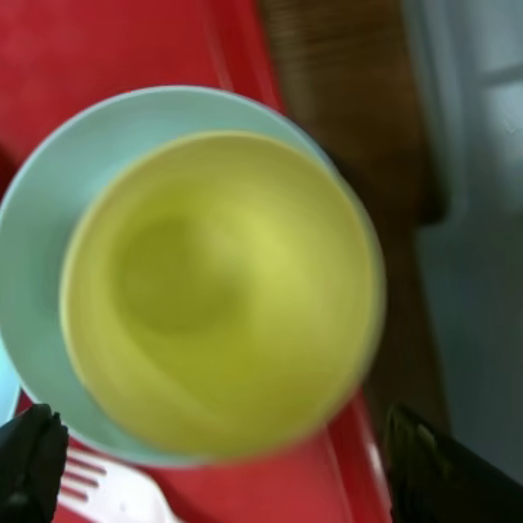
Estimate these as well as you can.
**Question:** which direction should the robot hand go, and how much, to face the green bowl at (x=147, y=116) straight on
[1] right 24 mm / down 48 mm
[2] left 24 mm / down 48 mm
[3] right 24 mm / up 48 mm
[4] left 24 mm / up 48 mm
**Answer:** 4

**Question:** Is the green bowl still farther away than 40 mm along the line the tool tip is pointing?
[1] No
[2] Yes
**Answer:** 2

